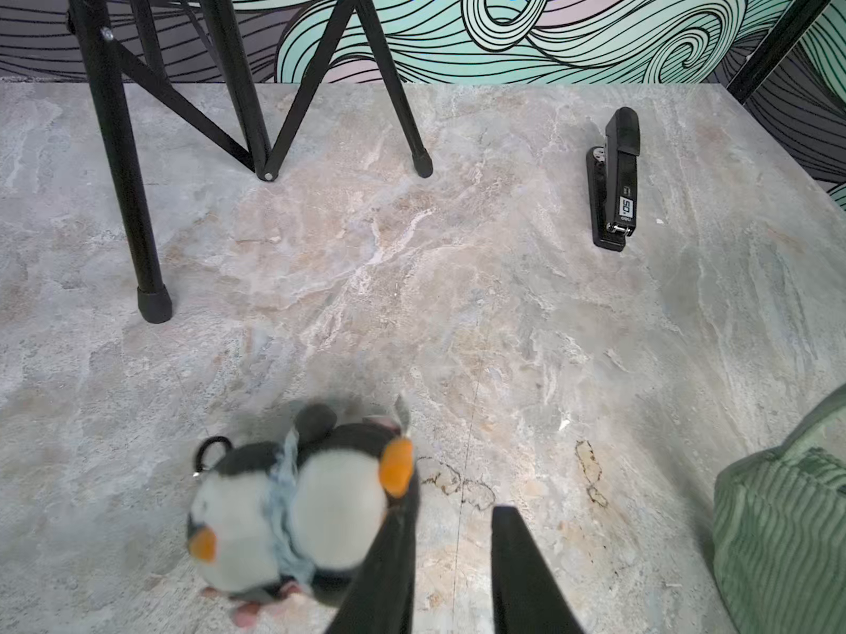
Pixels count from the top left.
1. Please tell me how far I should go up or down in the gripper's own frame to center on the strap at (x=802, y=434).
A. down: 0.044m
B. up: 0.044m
A. down: 0.044m
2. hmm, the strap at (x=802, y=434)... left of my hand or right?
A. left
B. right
B. right
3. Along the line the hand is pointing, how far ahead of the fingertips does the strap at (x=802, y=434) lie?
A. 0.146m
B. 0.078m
B. 0.078m
